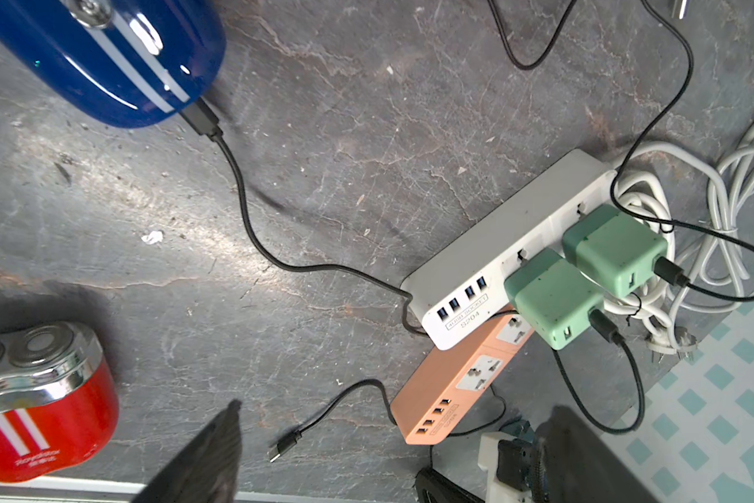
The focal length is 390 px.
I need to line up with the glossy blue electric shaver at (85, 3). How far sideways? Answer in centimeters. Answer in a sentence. The lateral shift required before the jaws line up with the glossy blue electric shaver at (85, 3) is 8.2 cm left.
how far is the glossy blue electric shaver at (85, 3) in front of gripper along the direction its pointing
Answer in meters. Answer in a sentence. In the pointing direction, the distance still to close between the jaws and the glossy blue electric shaver at (85, 3) is 0.054 m.
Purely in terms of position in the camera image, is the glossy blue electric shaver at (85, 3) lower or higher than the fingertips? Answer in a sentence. In the camera image, the glossy blue electric shaver at (85, 3) appears higher than the fingertips.
